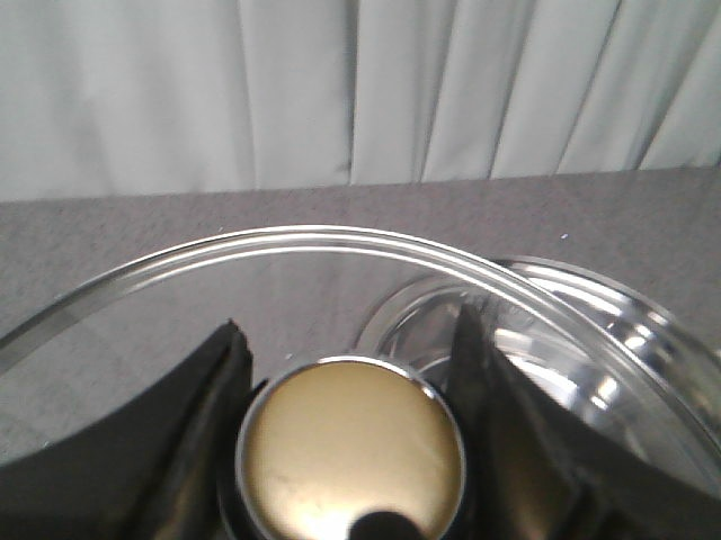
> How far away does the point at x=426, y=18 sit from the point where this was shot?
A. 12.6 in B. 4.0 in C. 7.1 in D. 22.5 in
D. 22.5 in
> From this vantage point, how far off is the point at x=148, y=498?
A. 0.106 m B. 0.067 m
B. 0.067 m
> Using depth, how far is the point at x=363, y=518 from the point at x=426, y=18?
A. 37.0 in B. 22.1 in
B. 22.1 in
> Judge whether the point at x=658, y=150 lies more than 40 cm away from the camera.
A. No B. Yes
B. Yes
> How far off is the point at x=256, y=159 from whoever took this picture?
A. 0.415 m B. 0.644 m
B. 0.644 m
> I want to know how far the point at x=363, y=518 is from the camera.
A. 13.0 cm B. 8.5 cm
B. 8.5 cm
